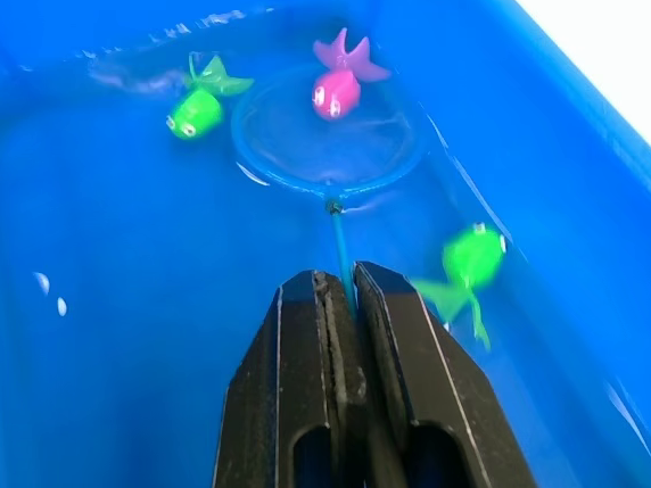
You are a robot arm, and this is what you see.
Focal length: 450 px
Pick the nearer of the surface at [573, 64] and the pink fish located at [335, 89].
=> surface at [573, 64]
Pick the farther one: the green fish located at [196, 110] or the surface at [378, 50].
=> surface at [378, 50]
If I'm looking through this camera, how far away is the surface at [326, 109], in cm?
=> 16.8
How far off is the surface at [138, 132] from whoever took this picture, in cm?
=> 16.8
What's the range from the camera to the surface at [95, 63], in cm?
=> 17.9
